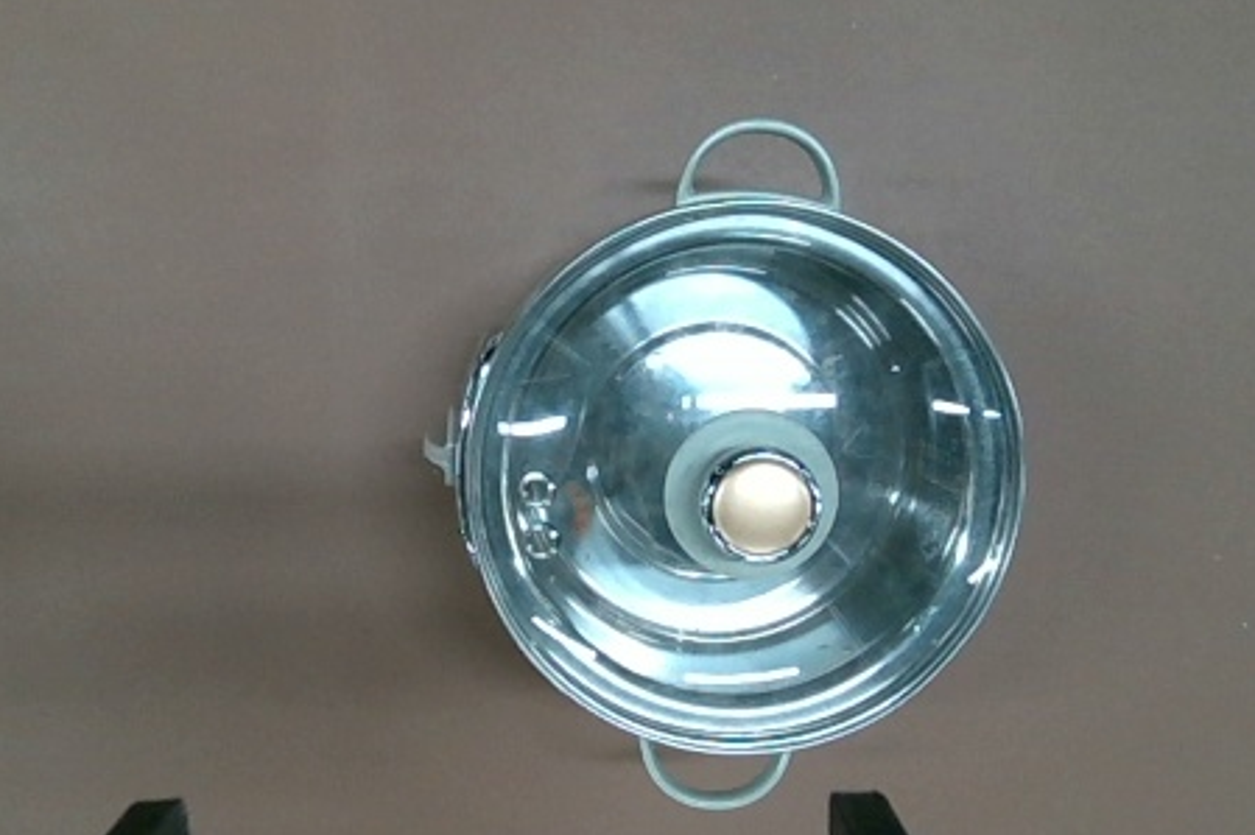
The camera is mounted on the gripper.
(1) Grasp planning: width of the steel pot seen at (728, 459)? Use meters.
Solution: 0.250 m
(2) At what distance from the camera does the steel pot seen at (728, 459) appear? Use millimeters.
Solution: 431 mm
